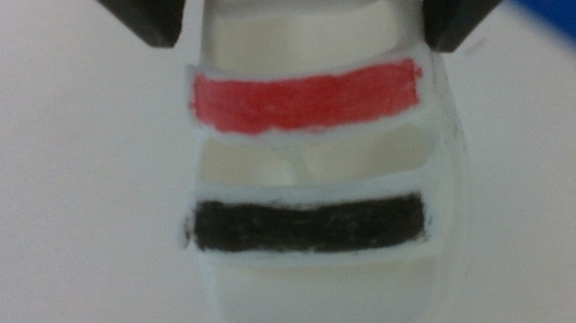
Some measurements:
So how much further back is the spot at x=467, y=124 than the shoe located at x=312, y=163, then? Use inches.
5.1
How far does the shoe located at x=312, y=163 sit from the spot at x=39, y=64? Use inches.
6.8
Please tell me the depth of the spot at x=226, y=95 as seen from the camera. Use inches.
4.3
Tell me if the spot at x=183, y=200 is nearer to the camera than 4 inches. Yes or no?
no
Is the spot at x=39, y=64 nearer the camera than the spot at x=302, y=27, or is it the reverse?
spot at x=302, y=27
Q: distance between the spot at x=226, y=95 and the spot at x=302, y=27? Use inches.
0.7
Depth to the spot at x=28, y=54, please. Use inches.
9.6
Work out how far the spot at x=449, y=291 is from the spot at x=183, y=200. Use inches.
4.1
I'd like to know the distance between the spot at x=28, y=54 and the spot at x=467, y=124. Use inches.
6.8
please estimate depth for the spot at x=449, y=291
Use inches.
8.5
